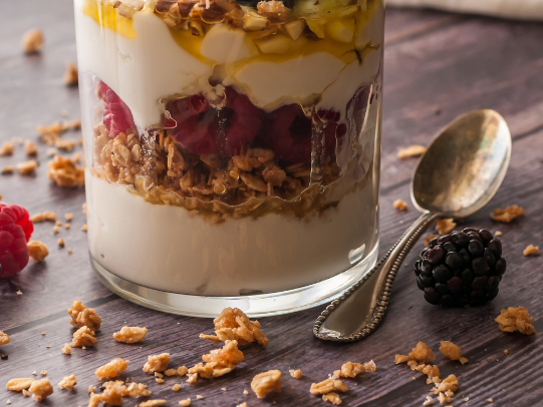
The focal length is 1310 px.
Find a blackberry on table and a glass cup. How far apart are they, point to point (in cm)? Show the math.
Blackberry on table: pixel (461, 268), depth ≈ 32.5 cm
Glass cup: pixel (228, 137), depth ≈ 30.3 cm
Gap in the image plane ≈ 6.6 cm
Depth gap = 32.5 - 30.3 = 2.2 cm
Total distance = sqrt(gap in the image plane^2 + depth gap^2) = sqrt(6.6^2 + 2.2^2) = 7.0 cm
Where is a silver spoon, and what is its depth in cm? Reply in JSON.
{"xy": [435, 196], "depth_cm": 37.9}
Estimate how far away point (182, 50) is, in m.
0.30
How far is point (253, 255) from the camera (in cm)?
31.9
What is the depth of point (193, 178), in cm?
31.0
